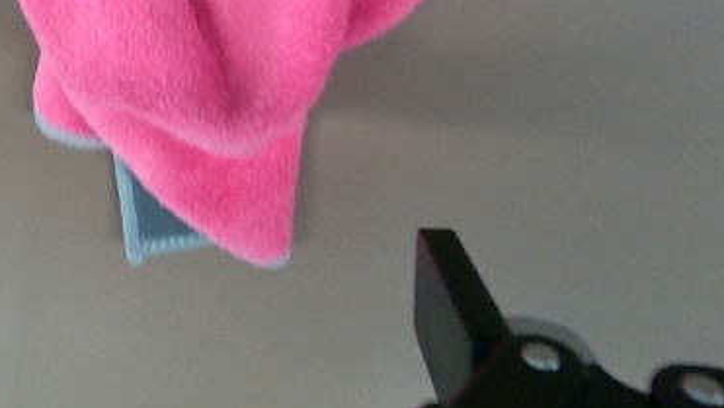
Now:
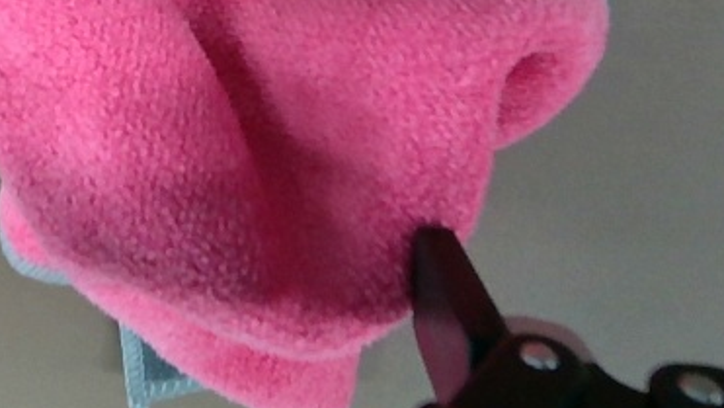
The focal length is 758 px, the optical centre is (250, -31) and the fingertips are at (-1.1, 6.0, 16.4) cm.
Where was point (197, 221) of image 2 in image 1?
[159, 56]
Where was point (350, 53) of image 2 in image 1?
out of view
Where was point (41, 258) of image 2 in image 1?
[64, 122]
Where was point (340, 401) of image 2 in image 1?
[280, 242]
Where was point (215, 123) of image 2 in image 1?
[172, 0]
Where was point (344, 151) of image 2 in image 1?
[256, 19]
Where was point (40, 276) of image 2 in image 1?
[63, 139]
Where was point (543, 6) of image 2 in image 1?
out of view
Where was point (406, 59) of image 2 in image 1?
out of view
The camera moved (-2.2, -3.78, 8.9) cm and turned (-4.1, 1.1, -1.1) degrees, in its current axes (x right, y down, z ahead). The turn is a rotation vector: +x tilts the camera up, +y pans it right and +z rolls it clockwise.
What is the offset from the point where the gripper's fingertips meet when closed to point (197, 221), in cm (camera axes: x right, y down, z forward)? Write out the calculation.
Same point in image 1: (159, 56)
Lens distortion: small
Without the rotation = (159, 56) rotated by (4.1, -1.1, 1.1) degrees = (144, 0)
Shift in y = 0 − 221 = -221 px
Pixels from centre = 0 − (-31) = 31 px
Depth = (focal length × move down − pixels from centre × move ahead) ÷ shift = (758 × (-3.78) − 31 × 8.9) ÷ (-221) = (-2865.24 − 275.9) ÷ (-221) = -3141.14 ÷ (-221) = 14.2 cm
Right of the camera = (x − centre x) × depth ÷ focal length = (197 − 250) × 14.2 ÷ 758 = -1.0 cm
Down from the camera = (y − centre y) × depth ÷ focal length = (221 − (-31)) × 14.2 ÷ 758 = 4.7 cm
From the fingertips = (right, down, depth) − fingertips = (-1.0, 4.7, 14.2) − (-1.1, 6.0, 16.4) = (0.1, -1.3, -2.2) cm
Would closing now pinch that exact spot? maybe
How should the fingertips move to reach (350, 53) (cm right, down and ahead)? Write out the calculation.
Same point in image 1: out of view, so can't triangulate
Estimated depth ≈ 15.5 cm
Right of the camera = (x − centre x) × depth ÷ focal length = (350 − 250) × 15.5 ÷ 758 = 2.0 cm
Down from the camera = (y − centre y) × depth ÷ focal length = (53 − (-31)) × 15.5 ÷ 758 = 1.7 cm
From the fingertips = (right, down, depth) − fingertips = (2.0, 1.7, 15.5) − (-1.1, 6.0, 16.4) = (3.1, -4.3, -0.9) cm
Would closing now pinch that exact spot? no
